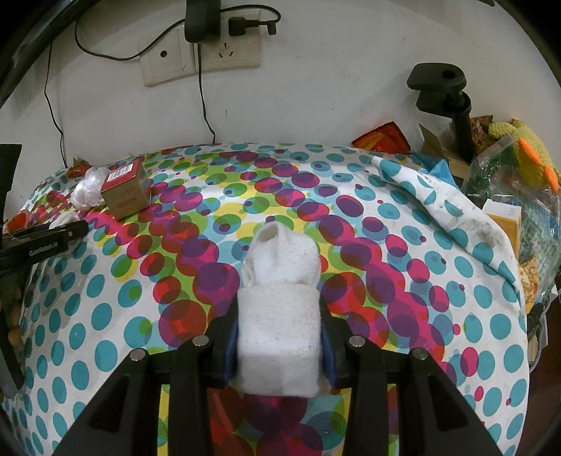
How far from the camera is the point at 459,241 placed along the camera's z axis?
0.155 m

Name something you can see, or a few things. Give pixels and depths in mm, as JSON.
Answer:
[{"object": "rolled towel", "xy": [281, 309], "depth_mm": 85}]

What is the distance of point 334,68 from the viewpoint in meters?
0.202

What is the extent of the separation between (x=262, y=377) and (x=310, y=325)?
29mm

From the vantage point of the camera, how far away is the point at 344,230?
0.174m

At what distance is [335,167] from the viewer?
24.2 cm

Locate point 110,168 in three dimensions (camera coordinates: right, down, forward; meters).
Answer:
(-0.292, -0.130, 0.281)

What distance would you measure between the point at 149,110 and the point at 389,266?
36.9cm

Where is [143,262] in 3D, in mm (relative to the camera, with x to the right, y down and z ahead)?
(-112, 17, 156)

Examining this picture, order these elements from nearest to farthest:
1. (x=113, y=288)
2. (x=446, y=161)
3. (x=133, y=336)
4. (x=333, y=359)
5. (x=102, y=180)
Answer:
(x=333, y=359) < (x=133, y=336) < (x=113, y=288) < (x=102, y=180) < (x=446, y=161)

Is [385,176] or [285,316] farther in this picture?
[385,176]

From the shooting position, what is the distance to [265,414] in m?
0.089

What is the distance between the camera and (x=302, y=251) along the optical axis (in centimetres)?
9.8

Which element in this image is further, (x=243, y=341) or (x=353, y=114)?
(x=353, y=114)

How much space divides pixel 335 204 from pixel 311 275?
0.118 m

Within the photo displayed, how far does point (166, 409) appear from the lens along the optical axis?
0.086m

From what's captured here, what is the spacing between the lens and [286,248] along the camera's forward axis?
3.85 inches

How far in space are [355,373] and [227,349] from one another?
4.7 centimetres
